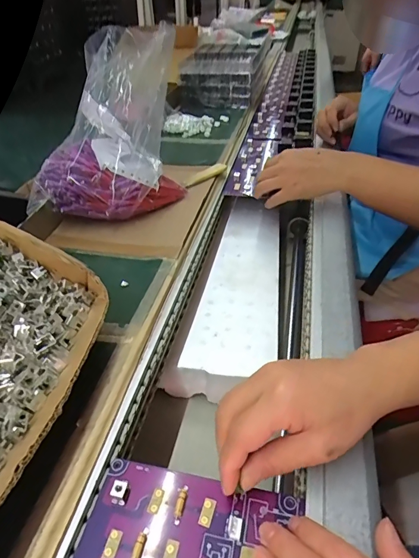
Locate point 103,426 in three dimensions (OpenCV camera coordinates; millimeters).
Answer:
(-84, 118, 310)

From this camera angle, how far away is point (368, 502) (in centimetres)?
26.2

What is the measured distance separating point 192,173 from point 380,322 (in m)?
0.56

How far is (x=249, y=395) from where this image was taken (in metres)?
0.27

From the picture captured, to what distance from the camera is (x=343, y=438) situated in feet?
0.84

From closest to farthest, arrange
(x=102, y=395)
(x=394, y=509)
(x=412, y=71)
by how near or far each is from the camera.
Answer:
(x=102, y=395) → (x=412, y=71) → (x=394, y=509)

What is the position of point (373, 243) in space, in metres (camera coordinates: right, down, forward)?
(0.329, -0.071, 0.780)

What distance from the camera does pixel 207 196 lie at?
62.2 cm

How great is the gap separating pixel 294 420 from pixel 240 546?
9.1 centimetres

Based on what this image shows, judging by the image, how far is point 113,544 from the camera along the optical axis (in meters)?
0.26

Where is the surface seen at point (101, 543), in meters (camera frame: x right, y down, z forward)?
(-0.072, 0.175, 0.258)

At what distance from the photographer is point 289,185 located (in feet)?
1.86

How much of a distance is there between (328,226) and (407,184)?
11.0cm

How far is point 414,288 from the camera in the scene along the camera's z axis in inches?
31.49

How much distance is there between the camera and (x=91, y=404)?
32.4 centimetres

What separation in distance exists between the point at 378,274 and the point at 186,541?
2.012 feet

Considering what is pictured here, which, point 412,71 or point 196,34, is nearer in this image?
point 412,71

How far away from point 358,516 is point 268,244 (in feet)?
1.39

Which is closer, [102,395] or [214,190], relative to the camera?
[102,395]

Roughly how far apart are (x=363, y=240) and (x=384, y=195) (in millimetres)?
276

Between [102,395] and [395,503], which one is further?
[395,503]

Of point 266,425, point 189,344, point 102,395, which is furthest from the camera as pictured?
point 189,344

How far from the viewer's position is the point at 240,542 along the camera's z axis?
10.01 inches
